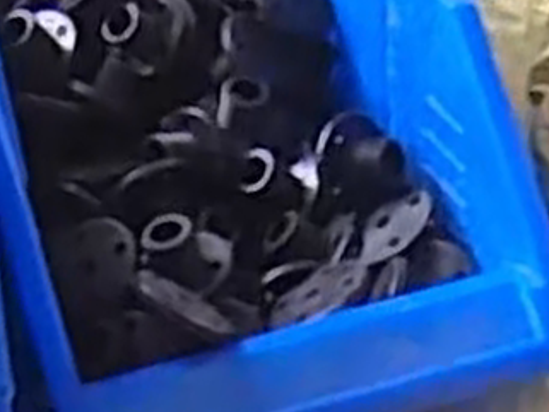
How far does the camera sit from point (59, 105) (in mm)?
602

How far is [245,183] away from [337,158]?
0.041 m

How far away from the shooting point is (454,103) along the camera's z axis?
558 millimetres

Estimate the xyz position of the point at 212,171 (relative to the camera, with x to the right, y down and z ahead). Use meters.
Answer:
(-0.026, -0.015, 0.581)

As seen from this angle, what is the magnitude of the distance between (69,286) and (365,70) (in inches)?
7.23

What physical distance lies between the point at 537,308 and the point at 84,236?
17.7 centimetres

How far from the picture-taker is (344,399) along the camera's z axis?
49.4 cm

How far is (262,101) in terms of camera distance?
0.601 metres

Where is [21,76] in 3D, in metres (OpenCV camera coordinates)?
(-0.114, -0.059, 0.599)

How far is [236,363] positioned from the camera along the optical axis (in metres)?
0.490

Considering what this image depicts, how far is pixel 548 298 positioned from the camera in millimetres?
514

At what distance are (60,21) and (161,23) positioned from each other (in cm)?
4.7

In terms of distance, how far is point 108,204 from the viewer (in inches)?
21.87

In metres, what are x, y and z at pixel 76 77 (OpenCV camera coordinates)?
(-0.091, -0.059, 0.613)

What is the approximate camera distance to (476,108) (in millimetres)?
540

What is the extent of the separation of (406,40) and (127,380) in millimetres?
200

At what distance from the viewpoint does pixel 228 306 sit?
53.2 cm
